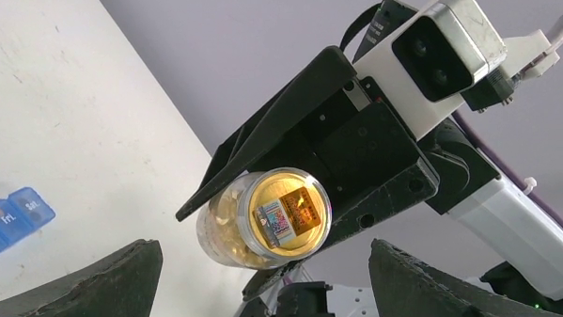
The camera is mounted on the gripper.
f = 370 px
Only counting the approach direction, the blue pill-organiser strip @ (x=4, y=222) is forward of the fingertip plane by 10.8 centimeters.
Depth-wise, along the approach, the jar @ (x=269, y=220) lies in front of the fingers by 1.1 centimeters.
